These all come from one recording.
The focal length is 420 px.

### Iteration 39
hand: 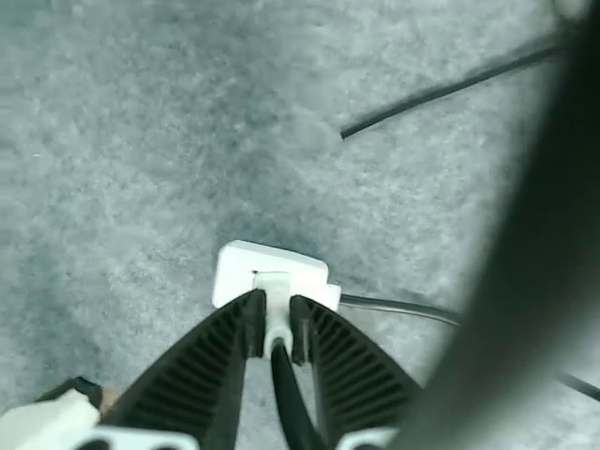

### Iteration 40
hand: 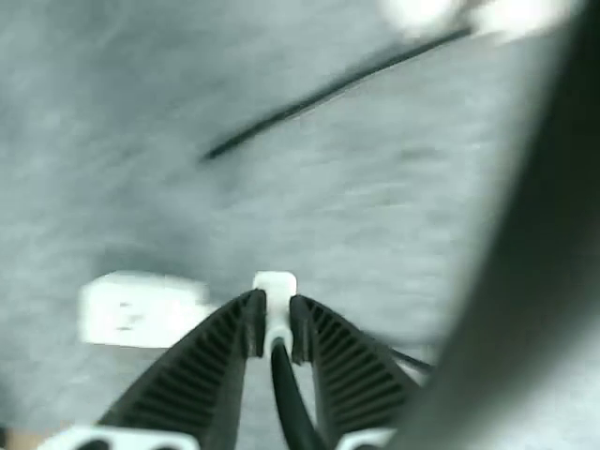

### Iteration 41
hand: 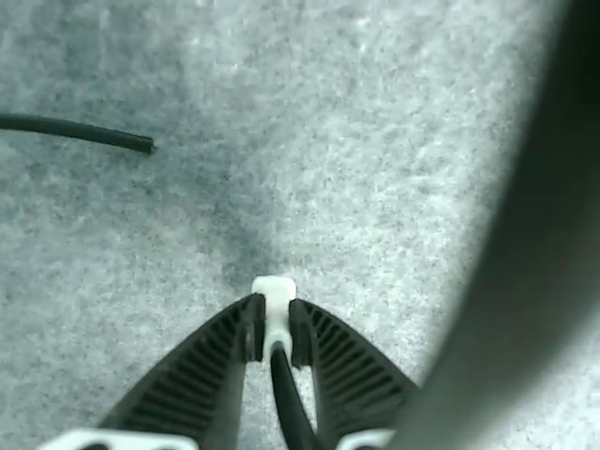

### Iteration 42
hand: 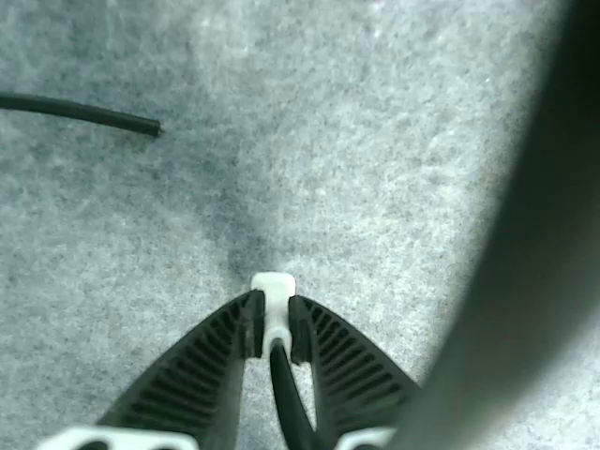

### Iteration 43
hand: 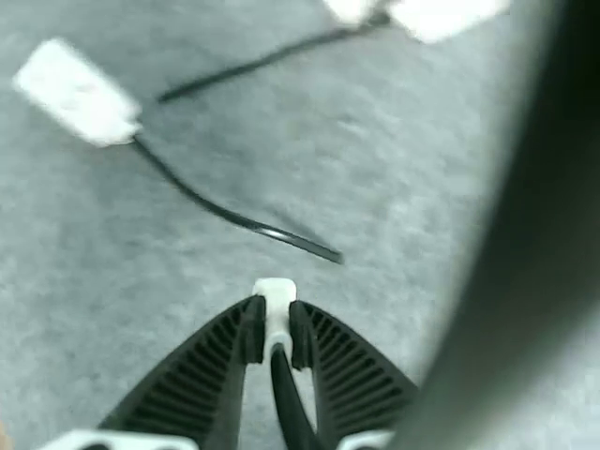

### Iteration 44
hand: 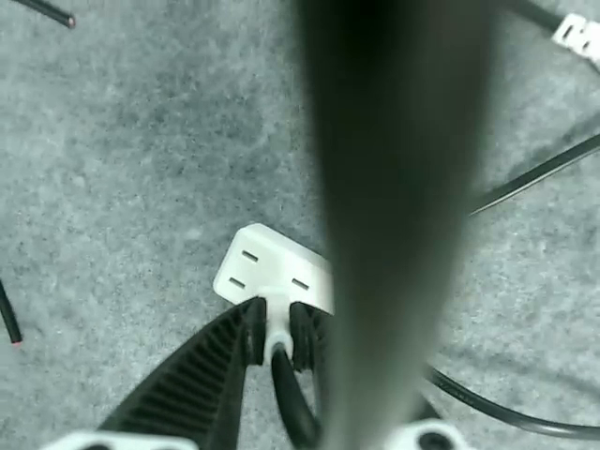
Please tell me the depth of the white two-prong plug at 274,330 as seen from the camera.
Roughly 118mm.
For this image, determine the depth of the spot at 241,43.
Roughly 169mm.
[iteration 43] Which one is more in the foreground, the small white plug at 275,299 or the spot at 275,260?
The small white plug at 275,299.
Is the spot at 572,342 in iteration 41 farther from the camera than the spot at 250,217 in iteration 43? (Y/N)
N.
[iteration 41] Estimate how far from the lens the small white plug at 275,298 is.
Roughly 135mm.
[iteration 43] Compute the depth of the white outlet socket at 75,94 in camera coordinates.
Roughly 215mm.
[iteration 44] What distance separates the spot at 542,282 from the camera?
Roughly 158mm.
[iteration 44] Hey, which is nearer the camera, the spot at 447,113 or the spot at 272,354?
The spot at 272,354.
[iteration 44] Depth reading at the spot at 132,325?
Roughly 191mm.
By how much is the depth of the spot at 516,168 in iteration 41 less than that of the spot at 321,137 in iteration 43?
62mm.
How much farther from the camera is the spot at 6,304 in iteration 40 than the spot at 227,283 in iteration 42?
59mm.
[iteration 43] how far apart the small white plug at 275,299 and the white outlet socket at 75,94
Roughly 163mm.
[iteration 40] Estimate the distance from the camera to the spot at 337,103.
Roughly 190mm.
